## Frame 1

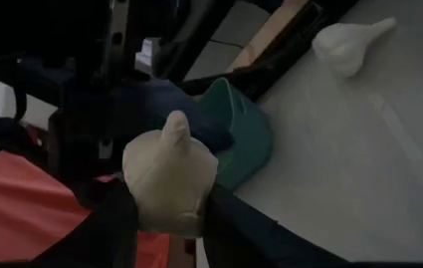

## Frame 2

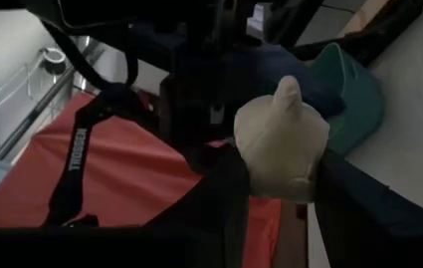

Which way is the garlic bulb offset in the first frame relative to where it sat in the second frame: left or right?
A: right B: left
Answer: B
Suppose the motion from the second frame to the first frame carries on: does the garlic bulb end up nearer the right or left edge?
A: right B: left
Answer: B
